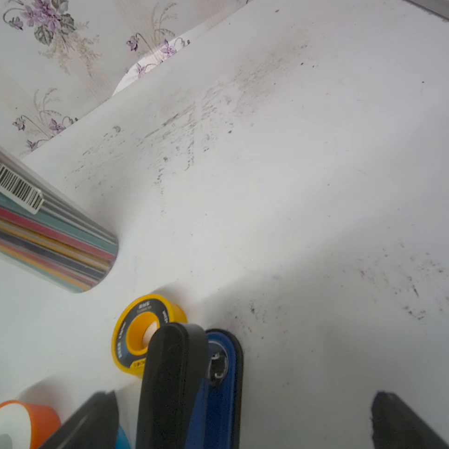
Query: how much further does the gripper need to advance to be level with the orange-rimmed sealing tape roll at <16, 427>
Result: The along-axis distance from the fingertips to the orange-rimmed sealing tape roll at <16, 427> works out to 7.8 centimeters.
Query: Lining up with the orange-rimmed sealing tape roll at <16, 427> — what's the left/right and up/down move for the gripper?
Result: You point straight at the orange-rimmed sealing tape roll at <16, 427> after moving 16.0 centimeters left and 13.0 centimeters down.
